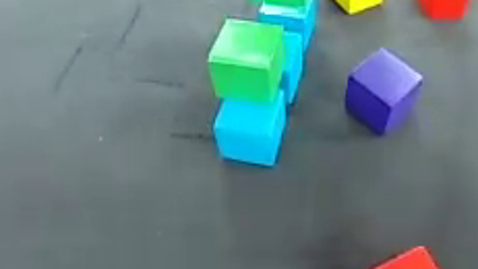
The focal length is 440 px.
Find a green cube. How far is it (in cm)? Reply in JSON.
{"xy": [247, 58], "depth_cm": 19.8}
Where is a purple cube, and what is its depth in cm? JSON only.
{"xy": [385, 83], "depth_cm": 22.8}
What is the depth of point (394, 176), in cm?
23.4
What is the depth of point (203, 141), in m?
0.24
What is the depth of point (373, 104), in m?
0.23
